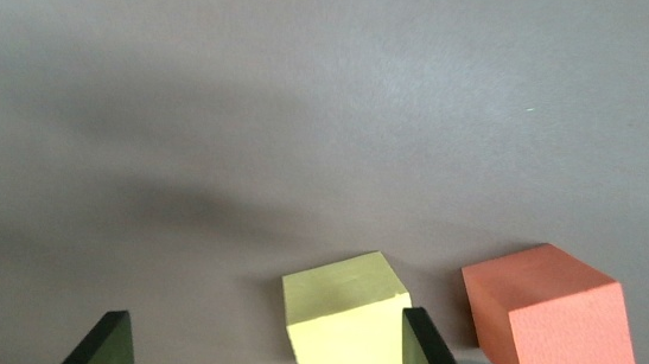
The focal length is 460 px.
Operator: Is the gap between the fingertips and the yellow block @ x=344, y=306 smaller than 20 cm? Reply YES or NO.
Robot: YES
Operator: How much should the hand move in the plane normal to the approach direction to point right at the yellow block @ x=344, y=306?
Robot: right 3.6 cm, then down 3.2 cm
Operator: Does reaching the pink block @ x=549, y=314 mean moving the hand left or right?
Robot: right
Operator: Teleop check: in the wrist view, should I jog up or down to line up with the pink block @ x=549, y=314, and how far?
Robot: down 3.7 cm
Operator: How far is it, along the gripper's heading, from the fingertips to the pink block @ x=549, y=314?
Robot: around 7.1 cm
